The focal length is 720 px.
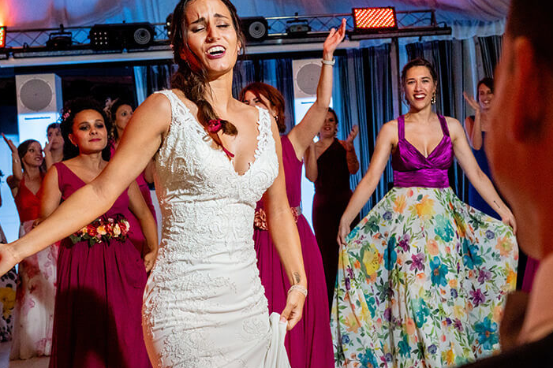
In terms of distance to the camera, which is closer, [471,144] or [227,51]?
[227,51]

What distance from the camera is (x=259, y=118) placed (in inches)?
93.9

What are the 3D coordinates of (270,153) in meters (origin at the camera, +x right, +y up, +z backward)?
(-0.02, 0.10, -2.31)

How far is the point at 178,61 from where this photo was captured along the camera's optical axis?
238cm

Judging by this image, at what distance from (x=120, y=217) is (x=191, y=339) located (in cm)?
207

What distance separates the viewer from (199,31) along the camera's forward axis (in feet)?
7.56

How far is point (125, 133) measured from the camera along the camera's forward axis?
6.90 ft

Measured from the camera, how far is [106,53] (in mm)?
10388

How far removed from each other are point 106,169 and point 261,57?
8664mm

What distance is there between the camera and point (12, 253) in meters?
1.83

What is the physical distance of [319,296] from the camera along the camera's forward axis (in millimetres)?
3871

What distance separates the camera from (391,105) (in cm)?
1084

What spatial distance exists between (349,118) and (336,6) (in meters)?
1.68

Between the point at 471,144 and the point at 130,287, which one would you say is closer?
the point at 130,287

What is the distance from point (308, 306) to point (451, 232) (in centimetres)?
100

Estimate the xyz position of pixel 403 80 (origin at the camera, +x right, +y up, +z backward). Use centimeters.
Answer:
(78, 63, -440)

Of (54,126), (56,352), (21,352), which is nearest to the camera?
(56,352)

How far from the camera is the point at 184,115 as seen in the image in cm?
216

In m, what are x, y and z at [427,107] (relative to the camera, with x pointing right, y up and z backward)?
(0.92, 0.47, -4.40)

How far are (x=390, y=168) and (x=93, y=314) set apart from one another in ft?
26.5

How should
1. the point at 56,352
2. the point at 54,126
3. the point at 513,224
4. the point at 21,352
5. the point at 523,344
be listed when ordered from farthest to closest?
the point at 54,126
the point at 21,352
the point at 513,224
the point at 56,352
the point at 523,344

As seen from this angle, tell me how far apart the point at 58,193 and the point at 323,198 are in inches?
119

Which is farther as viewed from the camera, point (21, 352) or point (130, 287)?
point (21, 352)
